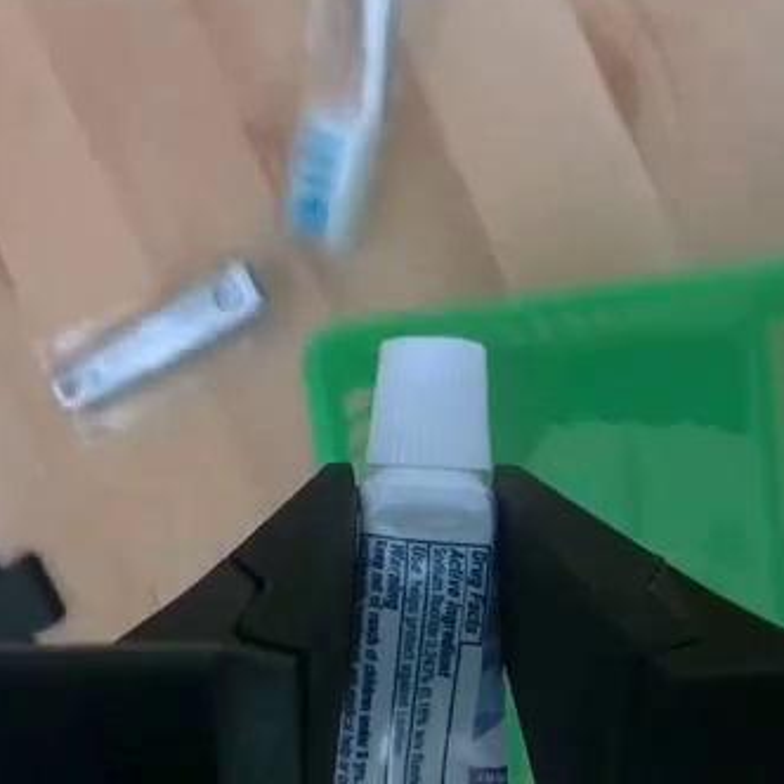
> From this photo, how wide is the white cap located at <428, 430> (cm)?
1.4cm
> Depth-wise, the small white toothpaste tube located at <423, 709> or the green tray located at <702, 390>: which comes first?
the small white toothpaste tube
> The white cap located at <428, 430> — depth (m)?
0.093m
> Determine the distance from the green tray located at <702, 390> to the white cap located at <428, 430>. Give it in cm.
12.8cm
